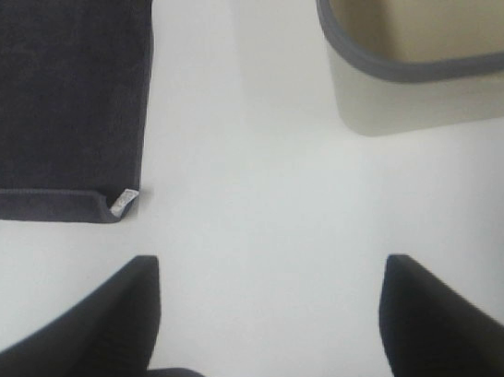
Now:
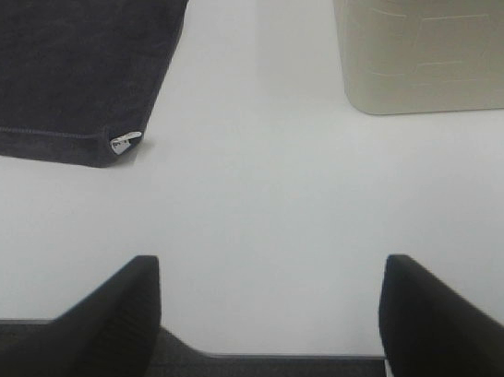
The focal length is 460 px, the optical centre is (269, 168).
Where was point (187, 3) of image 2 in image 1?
[152, 5]
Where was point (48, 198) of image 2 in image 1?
[65, 263]
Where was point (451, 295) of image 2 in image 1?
on the gripper
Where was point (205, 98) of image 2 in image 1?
[193, 130]
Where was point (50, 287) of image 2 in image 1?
hidden
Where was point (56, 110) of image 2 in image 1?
[46, 163]
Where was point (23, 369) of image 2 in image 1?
on the gripper
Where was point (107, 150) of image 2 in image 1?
[108, 208]
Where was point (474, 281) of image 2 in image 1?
hidden
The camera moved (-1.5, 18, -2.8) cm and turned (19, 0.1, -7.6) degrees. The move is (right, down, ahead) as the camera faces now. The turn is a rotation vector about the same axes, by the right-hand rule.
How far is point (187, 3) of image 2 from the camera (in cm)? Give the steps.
Match in image 1: (152, 5)
Lens distortion: small
Without the rotation = (152, 5) rotated by (-19, -0.1, 7.6) degrees = (170, 150)
Parallax in y = 150 - 3 = 147 px
Pixels from centre = 150 - 168 = -18 px
Depth = (focal length * move down - pixels from centre * move ahead) / parallax = (460 * 18 - (-18) * (-2.8)) / 147 = (8280 - 50.4) / 147 = 8229.6 / 147 = 56.0 cm
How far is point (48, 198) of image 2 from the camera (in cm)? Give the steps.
Match in image 1: (65, 263)
Lens distortion: small
Without the rotation = (65, 263) rotated by (-19, -0.1, 7.6) degrees = (15, 407)
Parallax in y = 407 - 198 = 209 px
Pixels from centre = 407 - 168 = 239 px
Depth = (focal length * move down - pixels from centre * move ahead) / parallax = (460 * 18 - 239 * (-2.8)) / 209 = (8280 - (-669.2)) / 209 = 8949.2 / 209 = 42.8 cm
